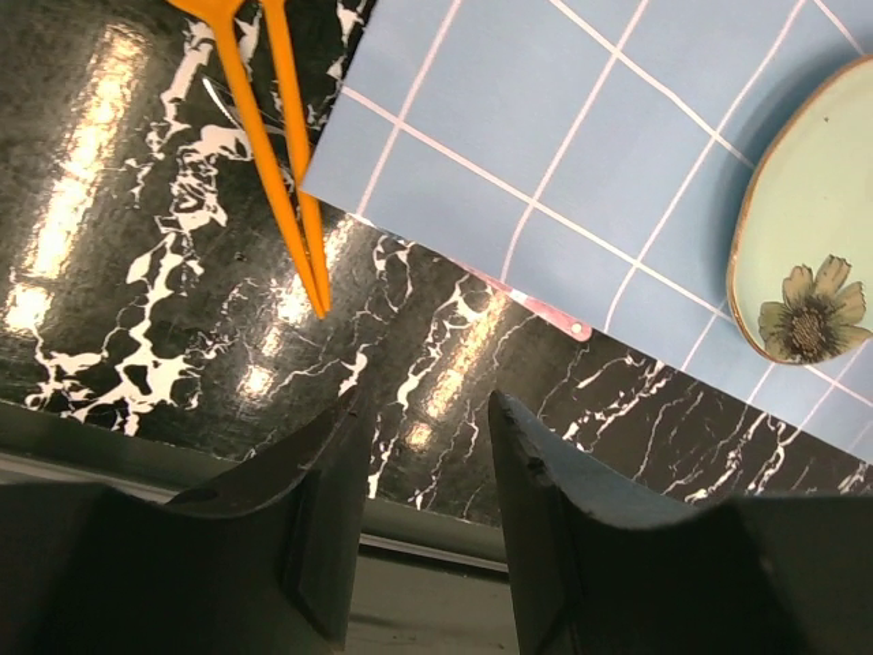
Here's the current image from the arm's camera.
- Which side should I shove the blue placemat at x=568, y=146 from, left or right, so it slides out of the frame across the more distant side edge?
- Right.
- Left or right: which direction should I push the green flowered plate at x=801, y=253 to close its gap with the photo's centre line?
- Left.
